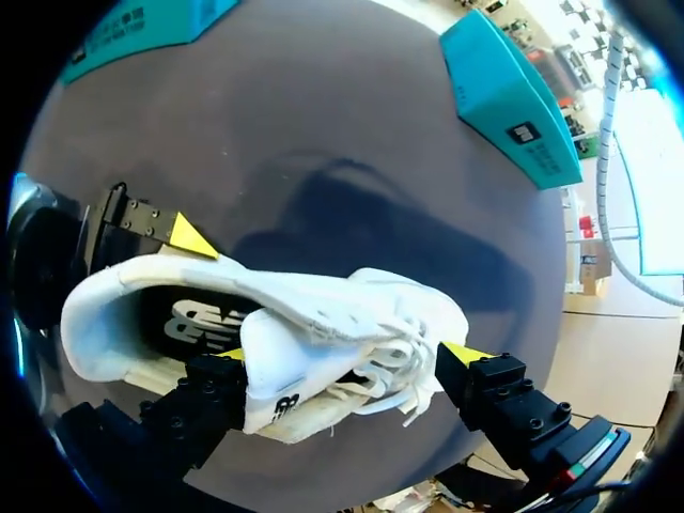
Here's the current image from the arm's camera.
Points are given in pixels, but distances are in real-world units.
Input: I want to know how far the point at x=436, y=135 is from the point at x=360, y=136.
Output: Around 5 inches.
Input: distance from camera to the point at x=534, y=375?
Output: Around 17 inches.
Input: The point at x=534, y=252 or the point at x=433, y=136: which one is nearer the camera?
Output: The point at x=433, y=136.
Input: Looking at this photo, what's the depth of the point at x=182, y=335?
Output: Around 4 inches.
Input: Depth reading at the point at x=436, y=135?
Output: Around 10 inches.
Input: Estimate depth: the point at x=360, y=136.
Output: Around 8 inches.
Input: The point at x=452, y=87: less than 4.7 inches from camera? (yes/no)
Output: No.
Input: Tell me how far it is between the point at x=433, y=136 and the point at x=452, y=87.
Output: Around 7 inches.
